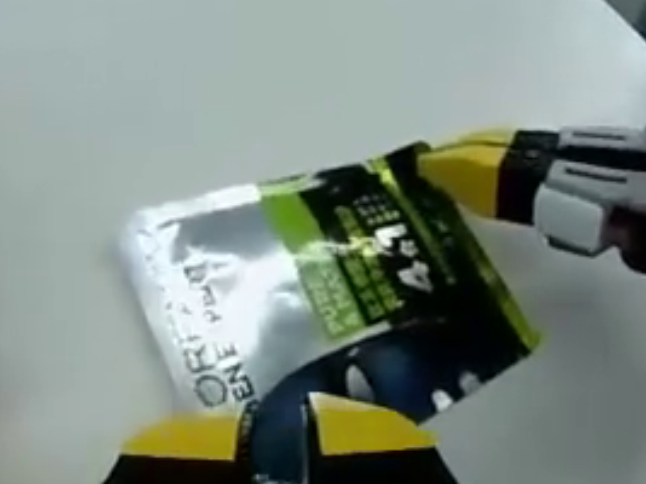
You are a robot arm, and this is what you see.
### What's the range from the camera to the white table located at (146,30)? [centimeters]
around 24.3 centimeters

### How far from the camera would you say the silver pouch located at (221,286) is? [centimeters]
around 19.1 centimeters

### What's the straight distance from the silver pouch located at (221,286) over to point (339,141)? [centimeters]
around 10.0 centimeters

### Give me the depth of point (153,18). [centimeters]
around 24.9 centimeters

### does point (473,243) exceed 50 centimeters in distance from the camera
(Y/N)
N

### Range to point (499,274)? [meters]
around 0.242 meters

